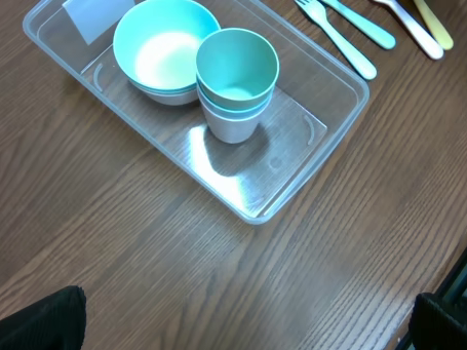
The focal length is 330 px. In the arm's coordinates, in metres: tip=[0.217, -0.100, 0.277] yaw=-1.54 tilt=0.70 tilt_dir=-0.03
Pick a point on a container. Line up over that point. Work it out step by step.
Container: pixel (254, 172)
Going straight down, the gripper lands at: (233, 277)
Offset right in the image ≈ 0.022 m
Offset up in the image ≈ 0.122 m
Image right, in the arm's axes = (cos(yaw), sin(yaw)) = (cos(-1.54), sin(-1.54)) = (0.031, -1.000)
Image up, in the arm's axes = (-sin(yaw), cos(yaw)) = (1.000, 0.031)
Move = offset right × image right + offset up × image up = 0.022 × (0.031, -1.000) + 0.122 × (1.000, 0.031) = (0.123, -0.018) m
Goal = tip + move = (0.217, -0.100) + (0.123, -0.018) = (0.340, -0.118) m
Length of the move = √(0.123² + (-0.018)²) = 0.124 m
Lined up to begin with (within 0.02 m)? 0.124 ≥ 0.02, so no
